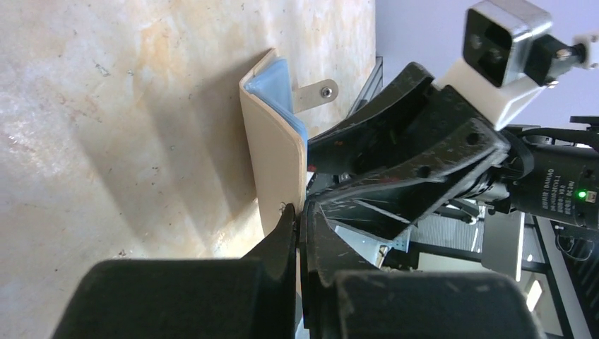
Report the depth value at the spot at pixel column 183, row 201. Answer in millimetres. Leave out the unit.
161
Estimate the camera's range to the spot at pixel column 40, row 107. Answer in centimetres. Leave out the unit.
9.7
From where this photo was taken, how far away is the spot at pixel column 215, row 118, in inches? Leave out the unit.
7.0
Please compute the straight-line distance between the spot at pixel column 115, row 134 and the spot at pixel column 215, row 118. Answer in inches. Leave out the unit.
2.5
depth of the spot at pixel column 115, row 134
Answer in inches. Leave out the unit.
4.8
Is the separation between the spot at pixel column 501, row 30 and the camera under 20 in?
yep
